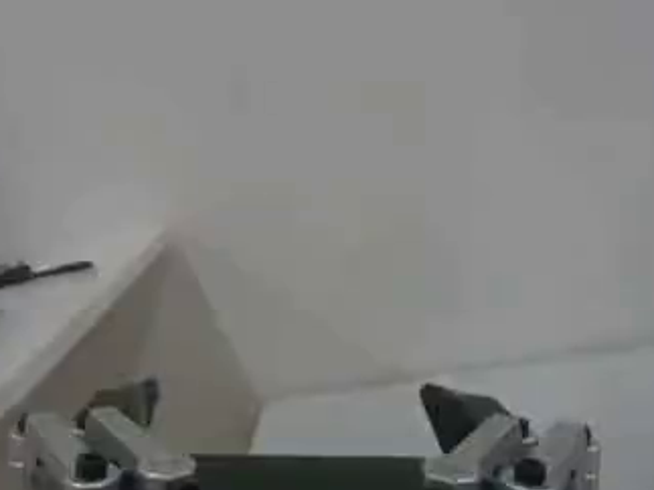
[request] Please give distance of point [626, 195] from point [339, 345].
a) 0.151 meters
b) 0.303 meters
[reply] b
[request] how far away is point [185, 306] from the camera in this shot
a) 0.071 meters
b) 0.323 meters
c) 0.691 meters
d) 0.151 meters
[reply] c
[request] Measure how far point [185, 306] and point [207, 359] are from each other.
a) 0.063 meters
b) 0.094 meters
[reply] a
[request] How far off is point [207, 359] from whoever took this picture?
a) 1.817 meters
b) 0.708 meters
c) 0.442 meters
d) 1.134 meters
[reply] b
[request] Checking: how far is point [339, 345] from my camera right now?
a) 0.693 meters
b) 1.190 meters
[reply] a
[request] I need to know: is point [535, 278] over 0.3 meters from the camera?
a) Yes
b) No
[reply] a
